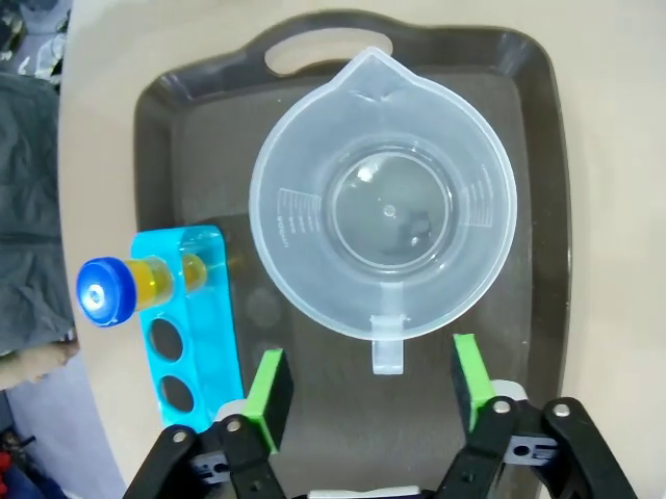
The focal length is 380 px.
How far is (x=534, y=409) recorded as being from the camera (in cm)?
9.4

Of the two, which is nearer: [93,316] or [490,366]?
[93,316]

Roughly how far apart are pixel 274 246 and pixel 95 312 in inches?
3.85

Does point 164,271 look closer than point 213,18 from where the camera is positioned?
Yes

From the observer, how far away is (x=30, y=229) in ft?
1.035

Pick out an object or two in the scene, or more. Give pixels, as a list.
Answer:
- measuring beaker [387,207]

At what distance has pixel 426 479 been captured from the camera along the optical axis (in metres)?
0.260

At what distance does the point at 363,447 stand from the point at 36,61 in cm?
191.6

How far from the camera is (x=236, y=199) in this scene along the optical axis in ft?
0.844

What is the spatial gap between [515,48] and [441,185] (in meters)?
0.106

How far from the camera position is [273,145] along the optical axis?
131 mm

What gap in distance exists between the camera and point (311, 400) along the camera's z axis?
266mm

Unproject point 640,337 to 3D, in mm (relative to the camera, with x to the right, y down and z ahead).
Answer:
(238, 64, 221)

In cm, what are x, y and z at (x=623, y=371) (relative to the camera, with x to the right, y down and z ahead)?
(22.8, 9.2, 22.7)

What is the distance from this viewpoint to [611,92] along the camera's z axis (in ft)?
0.674

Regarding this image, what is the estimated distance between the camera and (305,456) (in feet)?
0.898

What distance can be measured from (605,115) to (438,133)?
16.6cm

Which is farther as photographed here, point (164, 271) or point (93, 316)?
point (164, 271)
